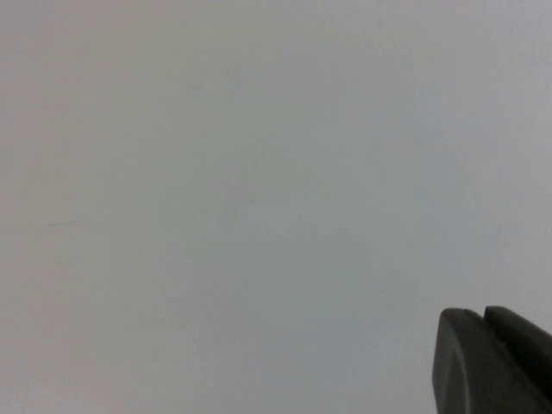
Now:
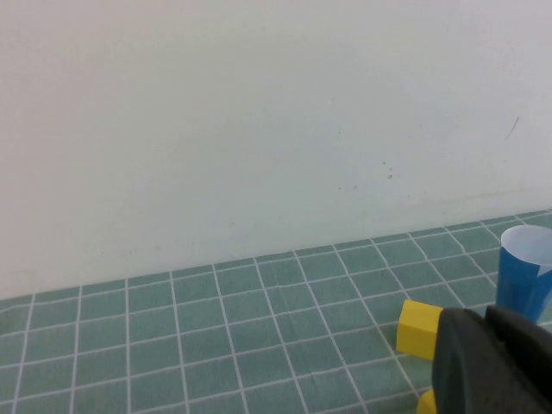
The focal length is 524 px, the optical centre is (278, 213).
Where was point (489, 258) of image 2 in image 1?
out of view
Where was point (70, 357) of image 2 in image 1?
out of view
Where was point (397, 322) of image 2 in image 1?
out of view
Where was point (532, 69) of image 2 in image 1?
out of view
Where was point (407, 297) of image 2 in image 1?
out of view
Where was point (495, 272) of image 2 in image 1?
out of view
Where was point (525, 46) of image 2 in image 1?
out of view
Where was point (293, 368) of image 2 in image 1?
out of view
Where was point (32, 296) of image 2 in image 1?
out of view
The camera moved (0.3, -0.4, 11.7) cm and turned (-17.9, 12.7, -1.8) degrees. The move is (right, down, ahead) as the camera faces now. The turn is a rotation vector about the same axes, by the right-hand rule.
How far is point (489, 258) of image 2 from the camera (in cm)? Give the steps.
Same point in image 1: out of view, so can't triangulate
Depth by eye: about 67.9 cm
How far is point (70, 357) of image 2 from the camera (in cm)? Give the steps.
Same point in image 1: out of view, so can't triangulate
Depth by eye: about 54.6 cm
